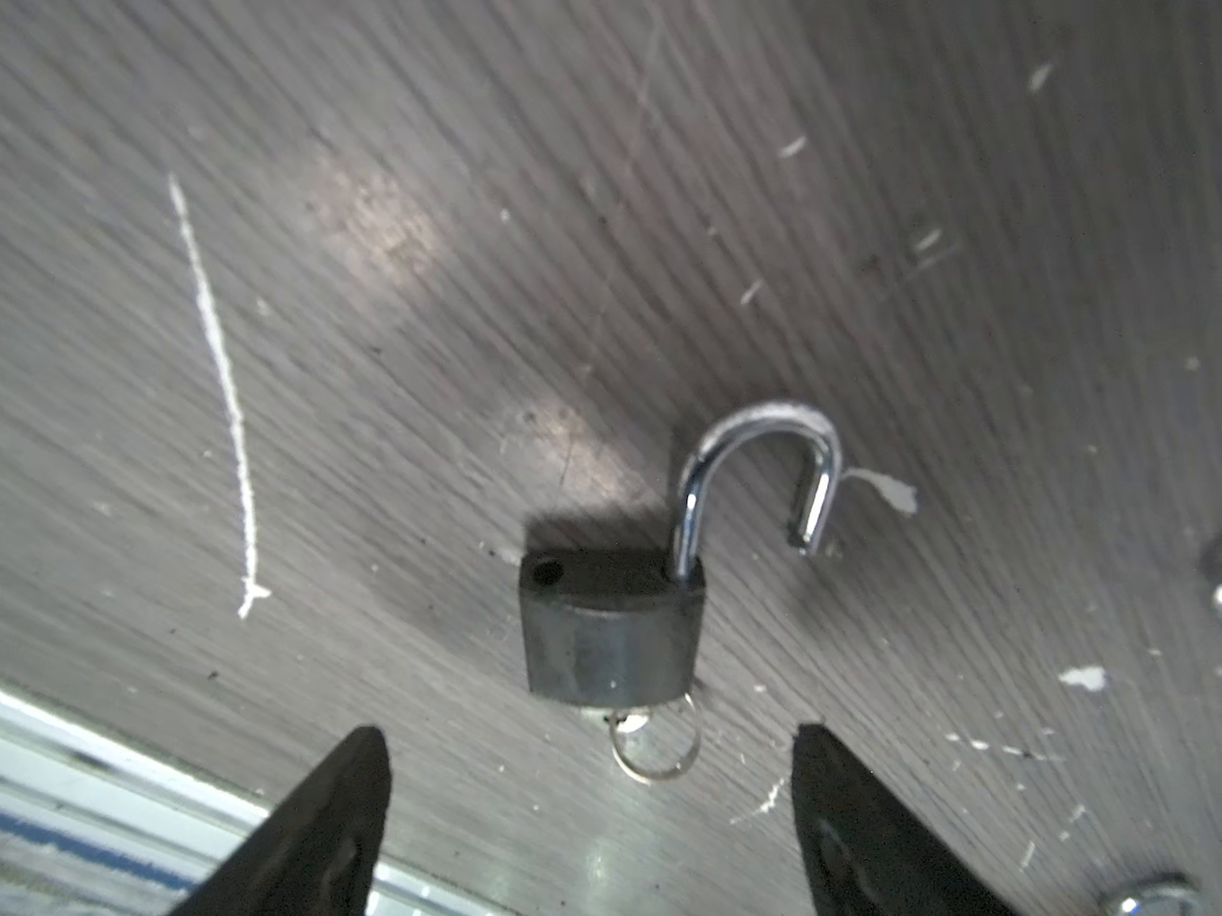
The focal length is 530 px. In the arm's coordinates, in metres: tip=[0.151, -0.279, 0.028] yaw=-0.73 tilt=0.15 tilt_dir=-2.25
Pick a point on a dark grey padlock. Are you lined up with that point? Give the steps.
Dark grey padlock: at (609, 631)
Where the gripper would land: (577, 647)
Gap right in the picture ≈ 0.005 m
Gap up in the picture ≈ 0.023 m
Picture right, in the arm's axes = (cos(yaw), sin(yaw)) = (cos(-0.73), sin(-0.73)) = (0.745, -0.667)
Picture up, in the arm's axes = (-sin(yaw), cos(yaw)) = (0.667, 0.745)
Move = gap right * picture right + gap up * picture up = 0.005 * (0.745, -0.667) + 0.023 * (0.667, 0.745) = (0.019, 0.014) m
New position = tip + move = (0.151, -0.279) + (0.019, 0.014) = (0.170, -0.265) m
Distance to move = sqrt(0.019^2 + 0.014^2) = 0.024 m
Lined up (within 0.02 m)? 0.024 >= 0.02, so no
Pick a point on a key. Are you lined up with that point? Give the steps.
Key: at (655, 746)
Where the gripper would land: (577, 647)
Gap right in the picture ≈ 0.019 m
Gap up in the picture ≈ -0.036 m
Picture right, in the arm's axes = (cos(yaw), sin(yaw)) = (cos(-0.73), sin(-0.73)) = (0.745, -0.667)
Picture up, in the arm's axes = (-sin(yaw), cos(yaw)) = (0.667, 0.745)
Move = gap right * picture right + gap up * picture up = 0.019 * (0.745, -0.667) + (-0.036) * (0.667, 0.745) = (-0.010, -0.039) m
New position = tip + move = (0.151, -0.279) + (-0.010, -0.039) = (0.141, -0.318) m
Distance to move = sqrt((-0.010)^2 + (-0.039)^2) = 0.040 m
Lined up (within 0.02 m)? 0.040 >= 0.02, so no
